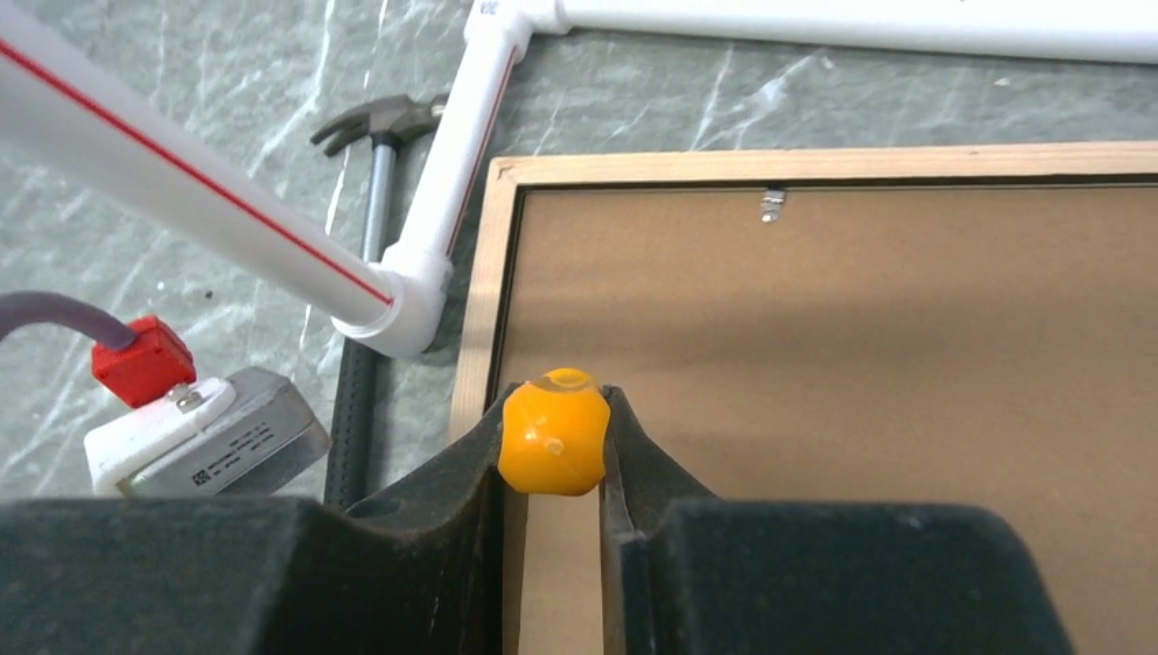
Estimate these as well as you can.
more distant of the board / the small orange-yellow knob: The board
